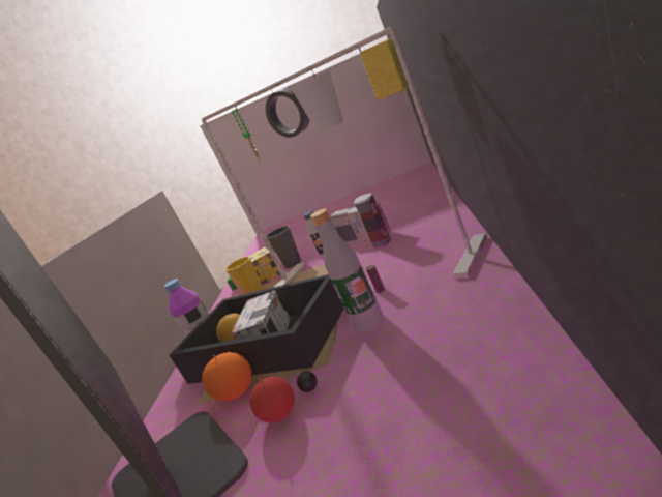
(1) Which is closer: the cup at pixel 244,274, the ball at pixel 306,381?
Solution: The ball.
(2) How much farther from the viewer is point 368,216 than point 252,312?
Solution: 20.8 centimeters more distance.
(3) Please compare point 365,56 and point 253,287 and say which is nearer to the camera.
Solution: Point 365,56.
(4) Looking at this photo, what's the depth of point 398,170?
Solution: Maybe 175.9 centimeters.
(5) Is it point 331,271 or point 639,224 that's closer to the camera?
Solution: Point 639,224 is the nearer one.
